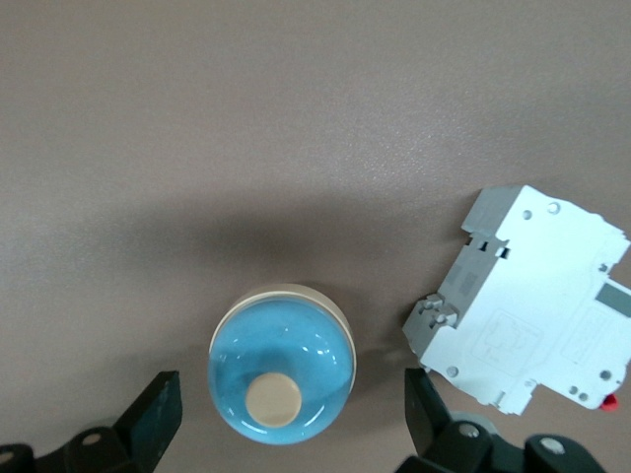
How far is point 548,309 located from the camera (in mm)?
133

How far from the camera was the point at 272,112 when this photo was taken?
0.16 m

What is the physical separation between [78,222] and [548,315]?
0.19 meters

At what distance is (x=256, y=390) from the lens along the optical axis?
0.431ft

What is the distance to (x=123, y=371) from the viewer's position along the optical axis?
17.5cm

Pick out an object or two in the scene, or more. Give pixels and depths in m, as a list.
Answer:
- white breaker (528,304): 0.133 m

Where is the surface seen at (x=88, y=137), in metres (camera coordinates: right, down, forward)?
(-0.099, -0.043, 0.163)

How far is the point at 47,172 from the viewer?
165 millimetres

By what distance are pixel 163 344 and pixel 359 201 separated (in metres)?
0.11

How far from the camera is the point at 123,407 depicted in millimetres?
177

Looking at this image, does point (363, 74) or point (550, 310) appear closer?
point (550, 310)

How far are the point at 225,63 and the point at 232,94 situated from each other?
13mm

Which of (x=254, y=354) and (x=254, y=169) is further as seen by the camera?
(x=254, y=169)

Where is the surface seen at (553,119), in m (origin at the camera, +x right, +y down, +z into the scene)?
(0.099, -0.050, 0.158)

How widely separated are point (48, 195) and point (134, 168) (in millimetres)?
41

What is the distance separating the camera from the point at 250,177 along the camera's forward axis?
0.538 ft

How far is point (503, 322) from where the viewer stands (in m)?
0.13
